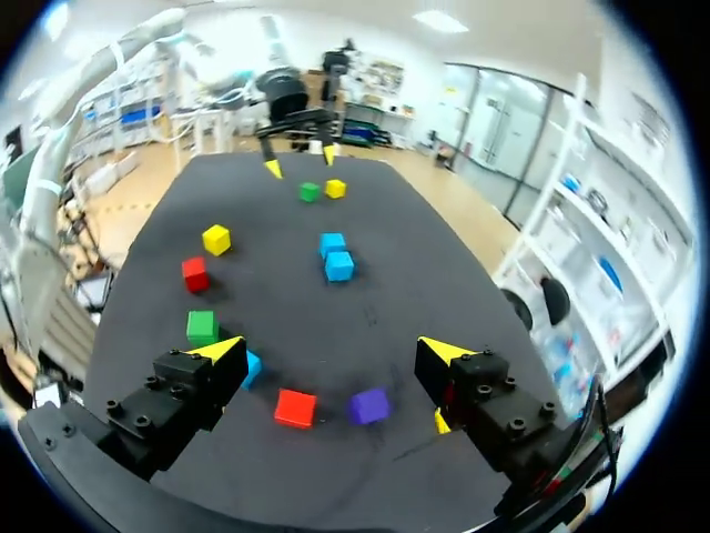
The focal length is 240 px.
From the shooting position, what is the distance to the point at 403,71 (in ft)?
10.992

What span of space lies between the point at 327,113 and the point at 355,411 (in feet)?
1.472

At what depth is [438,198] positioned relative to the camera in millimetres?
2727

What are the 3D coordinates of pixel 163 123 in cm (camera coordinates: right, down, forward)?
(-293.6, -225.0, 255.2)

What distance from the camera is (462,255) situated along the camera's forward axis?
0.441 meters

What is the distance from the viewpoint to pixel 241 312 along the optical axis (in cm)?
26.2

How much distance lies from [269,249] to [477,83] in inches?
190.68

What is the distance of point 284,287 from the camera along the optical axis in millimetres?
306

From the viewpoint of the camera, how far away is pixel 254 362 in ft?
0.628

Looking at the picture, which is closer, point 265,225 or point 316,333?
point 316,333

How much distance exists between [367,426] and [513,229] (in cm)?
351.1

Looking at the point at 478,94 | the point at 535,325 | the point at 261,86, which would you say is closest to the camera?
the point at 261,86

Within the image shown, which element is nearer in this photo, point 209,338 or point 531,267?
point 209,338

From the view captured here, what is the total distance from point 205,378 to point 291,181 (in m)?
0.541

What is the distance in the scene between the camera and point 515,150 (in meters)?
2.633

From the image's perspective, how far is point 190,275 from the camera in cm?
24.8

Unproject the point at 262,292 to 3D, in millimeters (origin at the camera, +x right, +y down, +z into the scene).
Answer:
(-102, 43, 292)

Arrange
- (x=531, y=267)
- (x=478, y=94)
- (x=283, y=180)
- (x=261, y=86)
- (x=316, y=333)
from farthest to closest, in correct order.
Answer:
(x=478, y=94) > (x=531, y=267) > (x=283, y=180) > (x=261, y=86) > (x=316, y=333)

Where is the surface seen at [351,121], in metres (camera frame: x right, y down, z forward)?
(0.192, -2.507, 3.746)

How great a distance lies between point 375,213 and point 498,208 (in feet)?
12.408

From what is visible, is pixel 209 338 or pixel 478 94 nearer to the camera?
pixel 209 338

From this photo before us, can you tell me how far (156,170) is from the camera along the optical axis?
2.068 meters

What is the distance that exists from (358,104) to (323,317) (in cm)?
434.4
